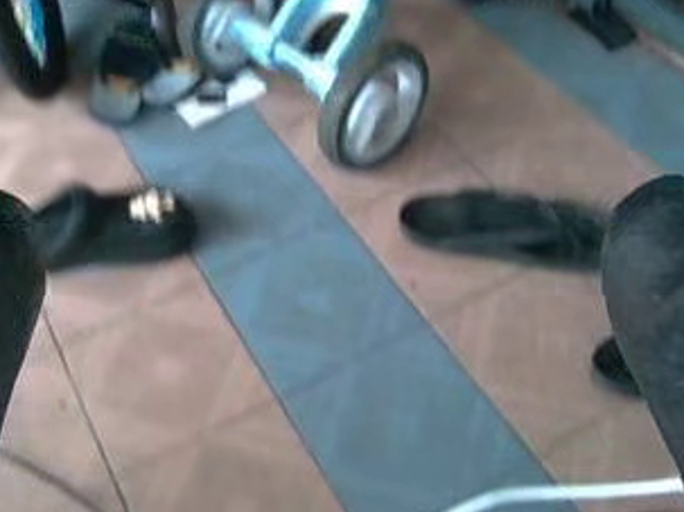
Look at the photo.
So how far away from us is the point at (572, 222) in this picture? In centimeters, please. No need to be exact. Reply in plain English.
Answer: Roughly 106 cm from the viewpoint.
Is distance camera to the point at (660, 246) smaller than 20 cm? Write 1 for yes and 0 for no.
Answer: 1
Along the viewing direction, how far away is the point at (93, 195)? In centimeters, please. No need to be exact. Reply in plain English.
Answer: It's roughly 105 cm from the lens.
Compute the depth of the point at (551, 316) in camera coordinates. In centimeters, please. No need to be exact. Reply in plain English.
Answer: 103 cm, roughly.
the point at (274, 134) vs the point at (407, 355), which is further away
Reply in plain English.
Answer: I think the point at (274, 134).
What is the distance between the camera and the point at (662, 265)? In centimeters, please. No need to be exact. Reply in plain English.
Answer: About 9 cm.
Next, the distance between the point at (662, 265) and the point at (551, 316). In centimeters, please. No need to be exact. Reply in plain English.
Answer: Looks like 96 cm.
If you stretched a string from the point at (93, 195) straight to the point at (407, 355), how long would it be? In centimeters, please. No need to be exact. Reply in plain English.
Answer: I'd say 40 cm.
